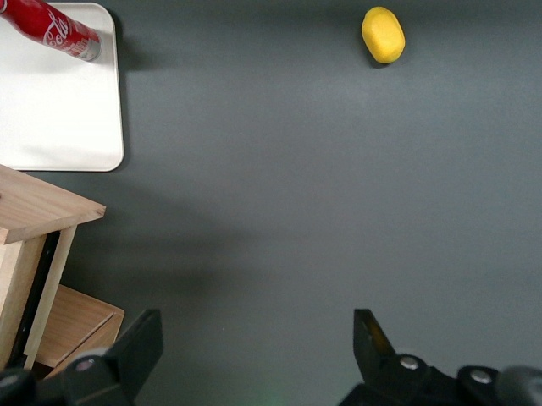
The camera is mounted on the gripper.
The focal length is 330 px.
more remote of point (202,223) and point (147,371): point (202,223)
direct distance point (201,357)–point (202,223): 11 inches
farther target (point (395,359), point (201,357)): point (201,357)
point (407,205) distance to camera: 23 inches
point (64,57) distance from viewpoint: 21 inches
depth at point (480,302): 24 inches
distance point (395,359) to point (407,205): 20 inches
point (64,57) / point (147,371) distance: 24 inches
